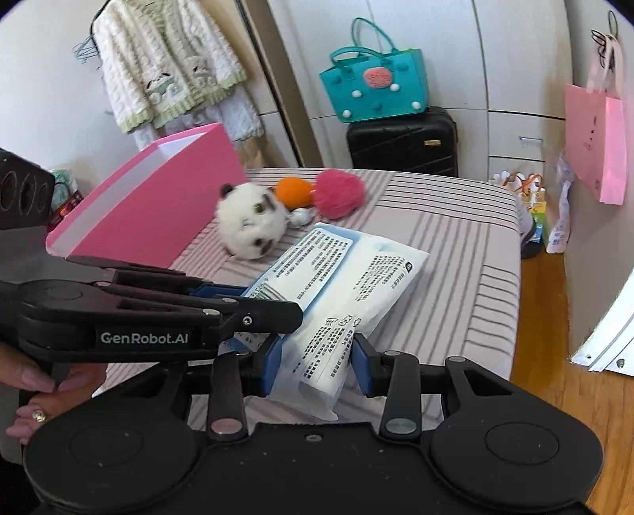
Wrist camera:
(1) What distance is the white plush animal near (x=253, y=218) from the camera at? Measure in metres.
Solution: Around 0.262 metres.
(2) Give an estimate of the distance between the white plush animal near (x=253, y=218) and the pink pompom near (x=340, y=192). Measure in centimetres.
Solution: Around 9.7 centimetres.
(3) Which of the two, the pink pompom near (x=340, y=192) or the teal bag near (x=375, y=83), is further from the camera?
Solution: The teal bag.
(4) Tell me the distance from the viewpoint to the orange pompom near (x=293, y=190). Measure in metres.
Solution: Around 0.328 metres.
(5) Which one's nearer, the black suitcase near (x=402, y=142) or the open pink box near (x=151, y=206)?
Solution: The open pink box.
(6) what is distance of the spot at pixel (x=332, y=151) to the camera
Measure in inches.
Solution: Around 45.9 inches.
